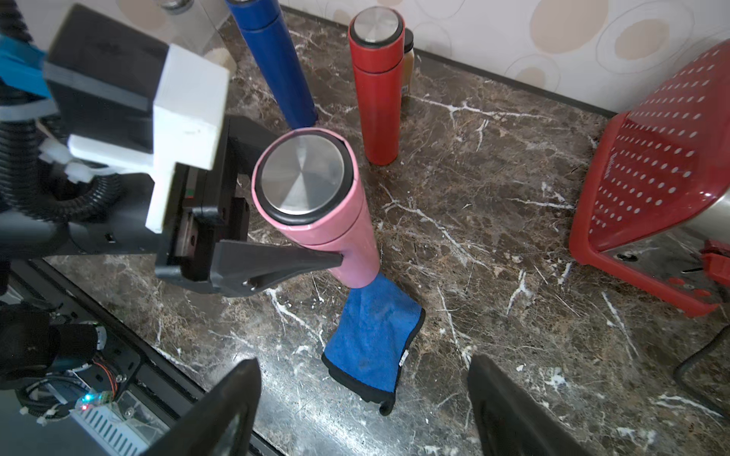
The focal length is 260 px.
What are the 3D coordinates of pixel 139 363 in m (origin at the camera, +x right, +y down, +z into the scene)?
(-0.354, 0.201, 0.401)

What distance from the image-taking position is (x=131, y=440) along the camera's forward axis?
374mm

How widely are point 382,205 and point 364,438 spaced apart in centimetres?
33.0

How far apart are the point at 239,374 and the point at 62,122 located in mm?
98

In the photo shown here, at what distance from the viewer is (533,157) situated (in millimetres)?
460

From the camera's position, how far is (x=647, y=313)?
37.0 centimetres

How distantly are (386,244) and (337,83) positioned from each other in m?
0.35

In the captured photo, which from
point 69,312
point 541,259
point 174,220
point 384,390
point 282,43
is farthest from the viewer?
point 69,312

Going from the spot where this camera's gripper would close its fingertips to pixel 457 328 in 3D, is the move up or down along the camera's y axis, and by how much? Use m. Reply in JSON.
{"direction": "down", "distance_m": 0.094}

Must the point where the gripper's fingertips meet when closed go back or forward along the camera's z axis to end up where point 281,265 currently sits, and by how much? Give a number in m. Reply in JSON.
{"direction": "forward", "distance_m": 0.060}

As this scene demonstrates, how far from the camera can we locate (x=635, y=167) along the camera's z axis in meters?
0.33

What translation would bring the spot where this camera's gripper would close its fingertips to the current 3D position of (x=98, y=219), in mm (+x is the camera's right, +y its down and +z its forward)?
(-151, -54, 48)

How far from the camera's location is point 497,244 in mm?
419

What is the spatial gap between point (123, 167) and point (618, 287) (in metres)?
0.57

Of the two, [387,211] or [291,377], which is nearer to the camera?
[291,377]

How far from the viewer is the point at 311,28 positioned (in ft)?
2.00

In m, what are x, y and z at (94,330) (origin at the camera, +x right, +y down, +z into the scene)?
(-0.432, 0.156, 0.409)

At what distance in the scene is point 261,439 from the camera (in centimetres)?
36.6

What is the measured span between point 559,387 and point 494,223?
0.23 metres

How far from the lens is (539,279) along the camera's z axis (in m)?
0.40

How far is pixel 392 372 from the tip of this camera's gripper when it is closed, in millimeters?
282

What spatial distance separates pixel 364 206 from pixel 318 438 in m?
0.35

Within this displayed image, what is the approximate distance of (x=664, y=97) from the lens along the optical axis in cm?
34.5

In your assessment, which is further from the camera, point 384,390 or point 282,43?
point 282,43

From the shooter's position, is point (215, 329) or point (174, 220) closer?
point (174, 220)

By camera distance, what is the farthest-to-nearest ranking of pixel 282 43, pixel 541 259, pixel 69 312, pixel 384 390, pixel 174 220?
pixel 69 312
pixel 541 259
pixel 282 43
pixel 384 390
pixel 174 220

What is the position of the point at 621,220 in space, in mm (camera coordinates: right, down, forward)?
(323, -6, 319)
